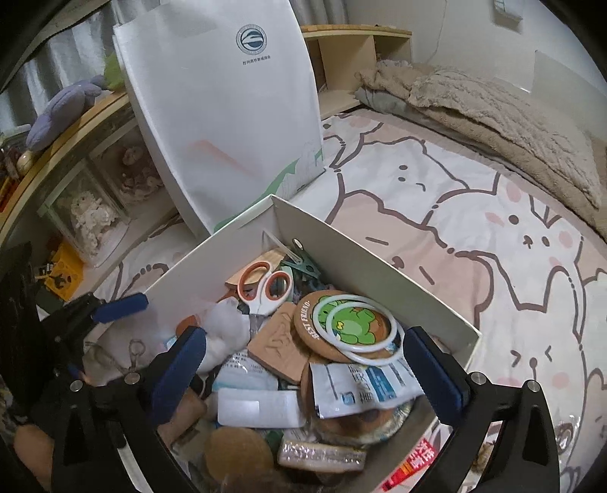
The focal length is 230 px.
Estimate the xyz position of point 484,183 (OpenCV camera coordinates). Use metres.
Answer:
(0.386, -0.168, 0.378)

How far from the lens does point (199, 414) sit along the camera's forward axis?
0.17m

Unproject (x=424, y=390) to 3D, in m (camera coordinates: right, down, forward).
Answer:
(0.051, 0.056, 0.081)

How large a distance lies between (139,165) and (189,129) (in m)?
0.34

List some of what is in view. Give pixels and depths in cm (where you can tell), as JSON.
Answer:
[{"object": "frog coaster", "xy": [351, 325], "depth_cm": 21.7}, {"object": "tall white paper bag", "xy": [227, 113], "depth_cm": 22.9}, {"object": "white box", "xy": [364, 246]}]

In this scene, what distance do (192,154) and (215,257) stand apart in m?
0.13

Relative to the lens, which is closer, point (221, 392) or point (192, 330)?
point (192, 330)

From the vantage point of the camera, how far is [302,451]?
142 millimetres

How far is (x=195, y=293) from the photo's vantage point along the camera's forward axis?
0.835ft

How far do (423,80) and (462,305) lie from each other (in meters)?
0.65

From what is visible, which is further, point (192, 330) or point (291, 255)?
point (291, 255)

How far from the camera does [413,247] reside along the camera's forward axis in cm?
33.1

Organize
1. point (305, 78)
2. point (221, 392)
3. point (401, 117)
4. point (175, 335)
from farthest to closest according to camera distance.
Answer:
point (401, 117)
point (305, 78)
point (175, 335)
point (221, 392)

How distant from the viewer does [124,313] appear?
0.537ft

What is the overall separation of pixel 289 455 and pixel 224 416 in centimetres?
7.1

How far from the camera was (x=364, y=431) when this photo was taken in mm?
158

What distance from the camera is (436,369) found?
74 millimetres

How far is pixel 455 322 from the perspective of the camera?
0.533 feet
